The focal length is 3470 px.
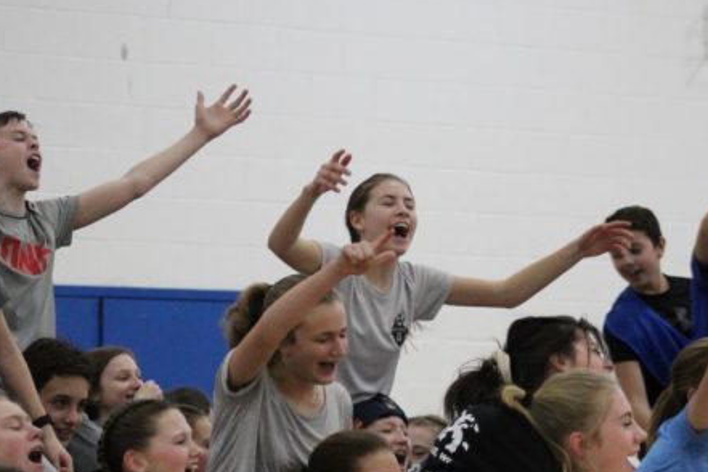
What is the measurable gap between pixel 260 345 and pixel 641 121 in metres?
9.03

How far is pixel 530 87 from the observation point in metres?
17.2

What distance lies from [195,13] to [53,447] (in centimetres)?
606

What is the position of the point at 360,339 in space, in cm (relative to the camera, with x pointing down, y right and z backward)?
(32, 2, -1075)

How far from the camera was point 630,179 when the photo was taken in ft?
57.8

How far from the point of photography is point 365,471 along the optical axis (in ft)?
29.0

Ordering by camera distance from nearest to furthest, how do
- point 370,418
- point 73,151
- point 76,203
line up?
point 370,418, point 76,203, point 73,151

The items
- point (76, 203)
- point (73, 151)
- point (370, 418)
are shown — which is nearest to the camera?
point (370, 418)

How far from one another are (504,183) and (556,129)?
471mm

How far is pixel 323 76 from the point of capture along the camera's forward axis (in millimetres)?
16414

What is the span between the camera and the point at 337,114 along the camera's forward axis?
647 inches

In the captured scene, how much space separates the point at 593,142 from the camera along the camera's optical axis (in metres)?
17.5

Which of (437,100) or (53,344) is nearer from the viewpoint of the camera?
(53,344)

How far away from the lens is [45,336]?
38.5ft

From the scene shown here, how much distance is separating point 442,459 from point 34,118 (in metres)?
7.79

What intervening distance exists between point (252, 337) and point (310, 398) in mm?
517

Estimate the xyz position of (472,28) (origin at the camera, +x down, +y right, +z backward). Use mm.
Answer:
(-1016, 581, -16996)

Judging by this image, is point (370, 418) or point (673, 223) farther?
point (673, 223)

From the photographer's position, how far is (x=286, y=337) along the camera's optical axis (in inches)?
358

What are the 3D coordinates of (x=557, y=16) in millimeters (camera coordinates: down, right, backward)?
(-1095, 1019, -17387)

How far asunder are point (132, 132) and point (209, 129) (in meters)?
3.20

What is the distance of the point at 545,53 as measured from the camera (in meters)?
17.3
